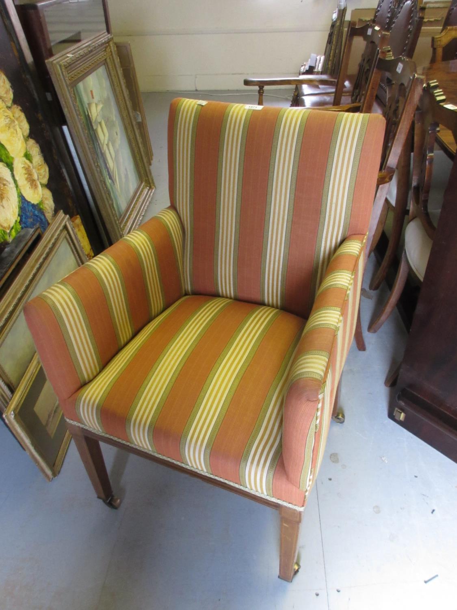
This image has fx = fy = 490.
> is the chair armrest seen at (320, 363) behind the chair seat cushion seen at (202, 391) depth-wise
No.
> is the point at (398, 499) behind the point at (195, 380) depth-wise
Yes.
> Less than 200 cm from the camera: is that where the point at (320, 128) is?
Yes.
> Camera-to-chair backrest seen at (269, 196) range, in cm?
About 123.3 cm.
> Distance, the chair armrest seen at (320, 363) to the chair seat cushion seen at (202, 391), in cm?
About 31.4 cm.
